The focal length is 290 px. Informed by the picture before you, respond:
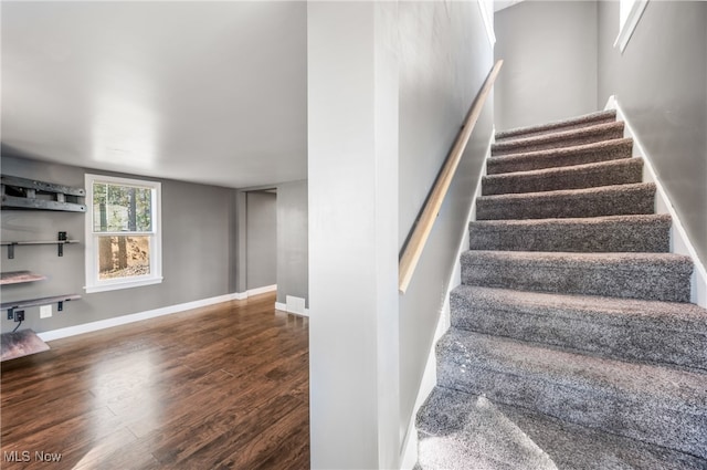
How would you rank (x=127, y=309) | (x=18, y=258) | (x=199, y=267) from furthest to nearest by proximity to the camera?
(x=199, y=267)
(x=127, y=309)
(x=18, y=258)

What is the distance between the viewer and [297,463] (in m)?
1.59

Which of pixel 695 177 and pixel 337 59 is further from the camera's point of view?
pixel 695 177

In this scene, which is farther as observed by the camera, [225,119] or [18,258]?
[18,258]

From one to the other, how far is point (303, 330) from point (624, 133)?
3717 mm

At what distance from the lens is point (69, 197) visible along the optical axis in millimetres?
3527

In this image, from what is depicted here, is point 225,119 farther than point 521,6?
No

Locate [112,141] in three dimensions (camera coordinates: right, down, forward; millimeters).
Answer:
(-2138, -832, 2572)

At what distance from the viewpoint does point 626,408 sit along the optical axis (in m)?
0.93

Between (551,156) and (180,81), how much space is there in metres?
2.48

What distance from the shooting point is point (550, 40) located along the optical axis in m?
3.54

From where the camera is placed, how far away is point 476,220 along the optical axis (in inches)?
79.0

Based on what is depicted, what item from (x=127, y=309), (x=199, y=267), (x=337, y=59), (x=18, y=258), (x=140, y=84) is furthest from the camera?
(x=199, y=267)

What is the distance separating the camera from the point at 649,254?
1324mm

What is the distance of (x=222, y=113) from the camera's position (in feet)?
6.72

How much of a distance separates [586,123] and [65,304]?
234 inches

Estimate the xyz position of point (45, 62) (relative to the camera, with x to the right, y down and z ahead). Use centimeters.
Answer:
(-145, -81, 137)

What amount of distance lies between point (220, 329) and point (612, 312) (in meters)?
4.00

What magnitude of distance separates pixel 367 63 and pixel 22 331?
453cm

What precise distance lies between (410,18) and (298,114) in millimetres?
1192

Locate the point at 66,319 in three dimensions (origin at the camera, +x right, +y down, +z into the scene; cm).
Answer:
(-350, 103, 355)

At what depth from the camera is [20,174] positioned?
3.17 metres

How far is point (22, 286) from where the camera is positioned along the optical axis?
320cm
